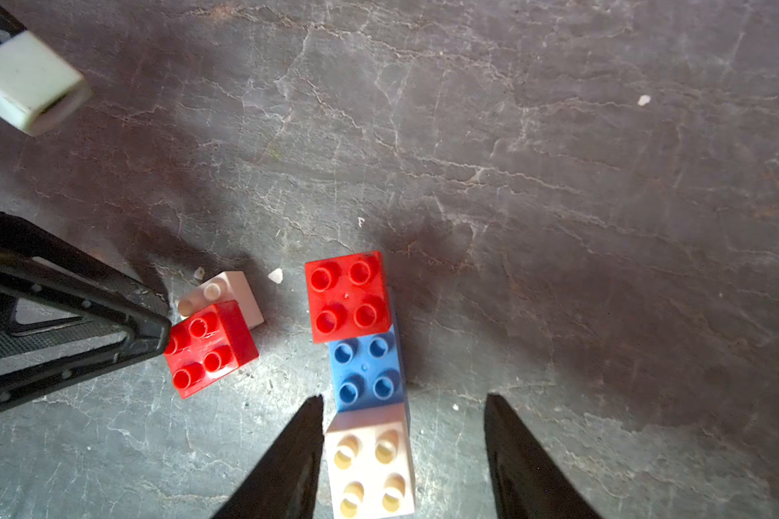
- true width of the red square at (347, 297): 3.3 centimetres.
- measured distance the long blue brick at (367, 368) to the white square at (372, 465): 3.5 centimetres.
